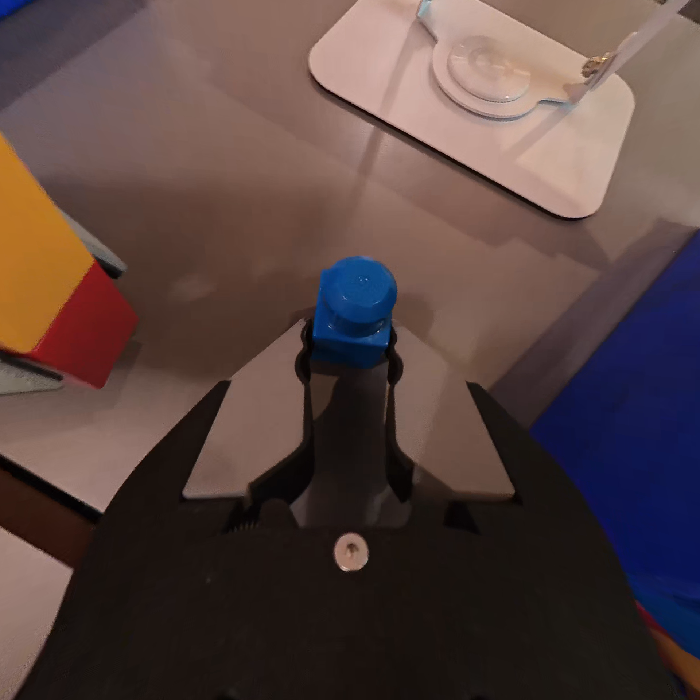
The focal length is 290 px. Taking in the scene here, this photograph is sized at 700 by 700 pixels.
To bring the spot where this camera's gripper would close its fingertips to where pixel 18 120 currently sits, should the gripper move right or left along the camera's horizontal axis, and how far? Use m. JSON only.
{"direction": "left", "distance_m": 0.187}

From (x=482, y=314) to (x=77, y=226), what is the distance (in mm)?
182

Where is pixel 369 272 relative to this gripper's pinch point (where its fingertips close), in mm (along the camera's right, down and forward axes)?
(7, -13, -47)

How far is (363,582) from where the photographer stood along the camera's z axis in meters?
0.046

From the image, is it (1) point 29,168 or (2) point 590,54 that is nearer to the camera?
(1) point 29,168

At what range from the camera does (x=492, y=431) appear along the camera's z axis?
7.7cm

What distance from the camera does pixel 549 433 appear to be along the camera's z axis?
0.140 metres

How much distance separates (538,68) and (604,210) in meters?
0.127

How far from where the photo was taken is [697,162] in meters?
0.231

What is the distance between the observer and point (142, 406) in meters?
0.135

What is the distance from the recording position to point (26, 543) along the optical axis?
0.117 m

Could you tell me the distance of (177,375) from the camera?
0.141 metres

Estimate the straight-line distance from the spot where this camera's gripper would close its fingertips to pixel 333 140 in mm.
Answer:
128

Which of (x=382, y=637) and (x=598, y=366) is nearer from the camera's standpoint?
(x=382, y=637)

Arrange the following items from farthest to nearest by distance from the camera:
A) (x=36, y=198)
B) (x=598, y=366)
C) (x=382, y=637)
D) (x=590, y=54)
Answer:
(x=590, y=54)
(x=598, y=366)
(x=36, y=198)
(x=382, y=637)

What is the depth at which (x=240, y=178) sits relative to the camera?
0.175m

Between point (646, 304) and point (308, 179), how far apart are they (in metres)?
0.212

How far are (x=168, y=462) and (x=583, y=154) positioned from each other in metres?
0.306

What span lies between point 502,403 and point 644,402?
0.058 metres

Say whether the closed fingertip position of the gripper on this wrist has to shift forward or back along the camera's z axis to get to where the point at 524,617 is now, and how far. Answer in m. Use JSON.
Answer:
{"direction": "back", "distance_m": 0.110}

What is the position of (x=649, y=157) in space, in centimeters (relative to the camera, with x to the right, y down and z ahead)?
(23.0, -14.8, 22.6)

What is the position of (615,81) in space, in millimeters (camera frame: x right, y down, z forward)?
(216, -218, 239)

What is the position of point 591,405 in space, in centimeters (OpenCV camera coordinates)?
(10.8, 2.5, 13.2)

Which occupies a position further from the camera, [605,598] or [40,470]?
[40,470]

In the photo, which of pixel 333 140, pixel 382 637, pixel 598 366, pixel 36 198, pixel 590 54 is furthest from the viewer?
pixel 590 54

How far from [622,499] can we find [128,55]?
1.094 ft

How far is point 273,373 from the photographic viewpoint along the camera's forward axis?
9.7 centimetres
